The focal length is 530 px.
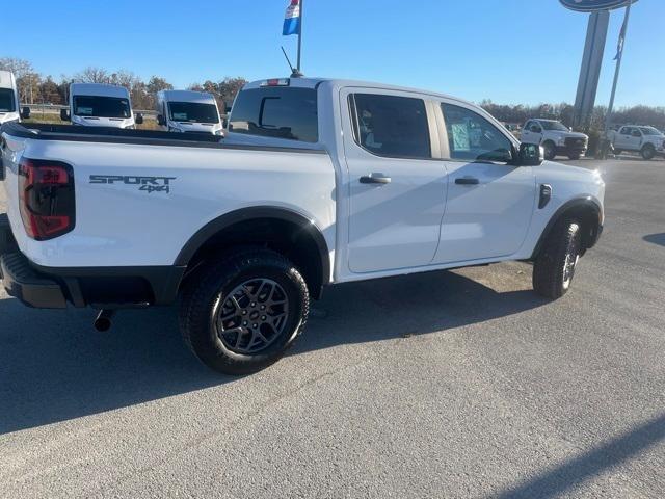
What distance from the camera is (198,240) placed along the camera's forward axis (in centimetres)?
312

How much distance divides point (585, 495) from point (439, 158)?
8.38ft

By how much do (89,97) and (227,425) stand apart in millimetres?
16011

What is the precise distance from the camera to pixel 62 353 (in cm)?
368

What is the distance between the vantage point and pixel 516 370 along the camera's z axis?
378 cm

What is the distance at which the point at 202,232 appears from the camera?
10.2 feet

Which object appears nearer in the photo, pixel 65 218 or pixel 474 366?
pixel 65 218

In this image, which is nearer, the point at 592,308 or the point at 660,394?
the point at 660,394

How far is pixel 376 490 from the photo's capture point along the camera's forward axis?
98.3 inches

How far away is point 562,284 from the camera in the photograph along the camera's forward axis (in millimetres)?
5277

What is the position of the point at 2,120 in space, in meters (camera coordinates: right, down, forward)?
(-8.68, -3.40, 14.05)

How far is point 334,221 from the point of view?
12.0 feet

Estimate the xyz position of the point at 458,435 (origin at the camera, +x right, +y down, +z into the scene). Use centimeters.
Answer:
(70, 103, 297)

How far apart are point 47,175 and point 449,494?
2.51 metres

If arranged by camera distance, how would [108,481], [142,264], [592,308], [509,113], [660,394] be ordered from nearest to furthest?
[108,481] → [142,264] → [660,394] → [592,308] → [509,113]

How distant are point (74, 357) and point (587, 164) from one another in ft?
89.5

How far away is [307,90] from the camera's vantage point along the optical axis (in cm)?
407

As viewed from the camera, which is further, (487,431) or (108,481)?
(487,431)

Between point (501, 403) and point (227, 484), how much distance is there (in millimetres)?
1761

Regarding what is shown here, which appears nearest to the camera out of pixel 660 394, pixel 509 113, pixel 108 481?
pixel 108 481

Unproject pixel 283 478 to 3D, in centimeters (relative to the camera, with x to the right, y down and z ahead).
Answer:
(-24, 109, 255)

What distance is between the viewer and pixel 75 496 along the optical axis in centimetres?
236

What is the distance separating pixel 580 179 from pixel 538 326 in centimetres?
161
